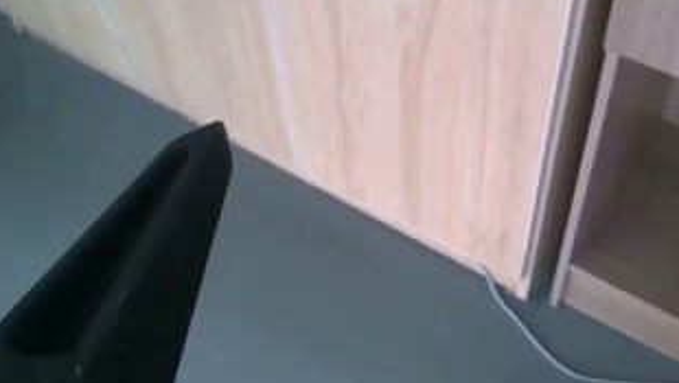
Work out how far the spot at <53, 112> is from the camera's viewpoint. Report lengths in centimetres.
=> approx. 143.5 centimetres
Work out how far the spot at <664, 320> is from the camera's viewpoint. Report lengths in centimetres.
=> approx. 97.5 centimetres
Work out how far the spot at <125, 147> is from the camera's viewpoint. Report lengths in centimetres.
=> approx. 137.0 centimetres
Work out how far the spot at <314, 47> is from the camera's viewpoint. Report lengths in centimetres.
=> approx. 96.7 centimetres
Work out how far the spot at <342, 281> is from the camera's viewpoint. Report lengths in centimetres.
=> approx. 117.2 centimetres
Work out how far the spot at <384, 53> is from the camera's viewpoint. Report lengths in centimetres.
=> approx. 89.4 centimetres
